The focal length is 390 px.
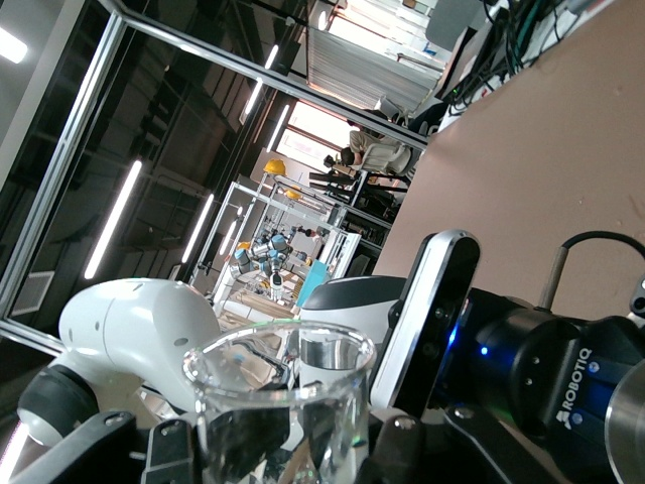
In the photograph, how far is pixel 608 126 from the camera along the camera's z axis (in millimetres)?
431

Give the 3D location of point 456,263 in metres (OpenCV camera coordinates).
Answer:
(0.058, 0.009, 0.171)

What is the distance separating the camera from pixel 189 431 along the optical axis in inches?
4.12

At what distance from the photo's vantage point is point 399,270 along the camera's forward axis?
1031 millimetres

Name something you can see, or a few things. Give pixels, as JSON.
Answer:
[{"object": "glass", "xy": [264, 388]}]

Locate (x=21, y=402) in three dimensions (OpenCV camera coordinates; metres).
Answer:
(-0.365, 0.192, 0.466)

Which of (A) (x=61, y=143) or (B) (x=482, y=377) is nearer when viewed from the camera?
(B) (x=482, y=377)

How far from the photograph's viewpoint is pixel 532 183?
54.2cm

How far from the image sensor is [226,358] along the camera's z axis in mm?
127

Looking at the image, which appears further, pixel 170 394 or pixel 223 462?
pixel 170 394

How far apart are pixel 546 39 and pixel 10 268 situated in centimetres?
165.1

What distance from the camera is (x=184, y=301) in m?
0.432

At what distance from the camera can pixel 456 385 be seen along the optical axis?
190 mm

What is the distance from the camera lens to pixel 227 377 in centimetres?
12.4

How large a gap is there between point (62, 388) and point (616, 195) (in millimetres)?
636

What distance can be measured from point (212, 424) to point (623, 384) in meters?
0.145

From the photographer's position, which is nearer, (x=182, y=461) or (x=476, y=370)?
(x=182, y=461)

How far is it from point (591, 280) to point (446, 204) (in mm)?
528
